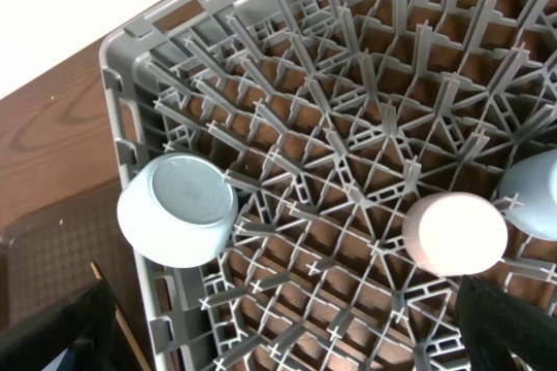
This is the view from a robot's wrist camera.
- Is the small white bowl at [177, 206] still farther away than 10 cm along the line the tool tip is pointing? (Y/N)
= Y
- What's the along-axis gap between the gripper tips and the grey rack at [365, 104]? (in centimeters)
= 29.7
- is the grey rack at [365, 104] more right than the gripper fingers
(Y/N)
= Y
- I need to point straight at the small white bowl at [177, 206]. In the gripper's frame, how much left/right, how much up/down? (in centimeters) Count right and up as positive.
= (-9.9, -7.2)
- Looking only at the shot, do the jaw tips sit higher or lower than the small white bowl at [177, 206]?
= lower
